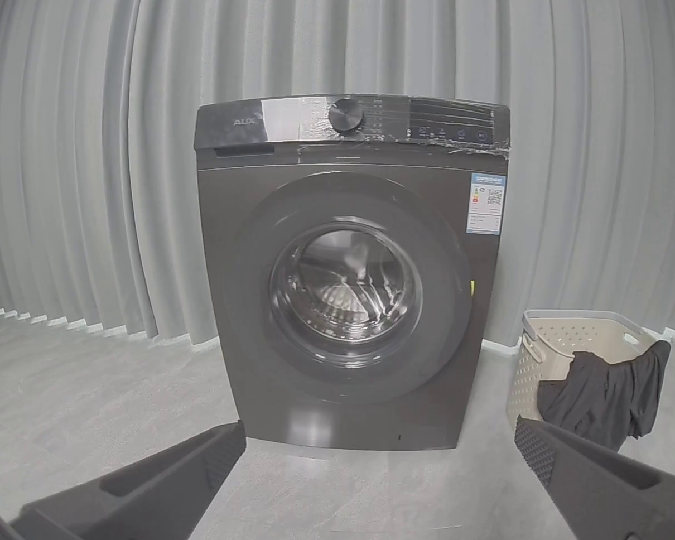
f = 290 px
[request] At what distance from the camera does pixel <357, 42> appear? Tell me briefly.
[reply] Roughly 88.0 centimetres from the viewpoint.
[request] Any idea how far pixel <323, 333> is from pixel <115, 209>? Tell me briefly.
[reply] About 113.1 centimetres apart.
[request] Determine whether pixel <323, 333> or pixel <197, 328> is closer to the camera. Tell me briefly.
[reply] Pixel <323, 333>, I think.
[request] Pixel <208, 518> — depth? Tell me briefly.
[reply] Depth: 51.5 centimetres.
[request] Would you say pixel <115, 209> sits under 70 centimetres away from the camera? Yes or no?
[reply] No
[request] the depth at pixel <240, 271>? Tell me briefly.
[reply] Roughly 55.2 centimetres.
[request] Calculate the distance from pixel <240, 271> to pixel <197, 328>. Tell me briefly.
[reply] About 84.6 centimetres, straight-line.
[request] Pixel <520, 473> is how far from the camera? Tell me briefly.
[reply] Roughly 56.4 centimetres.
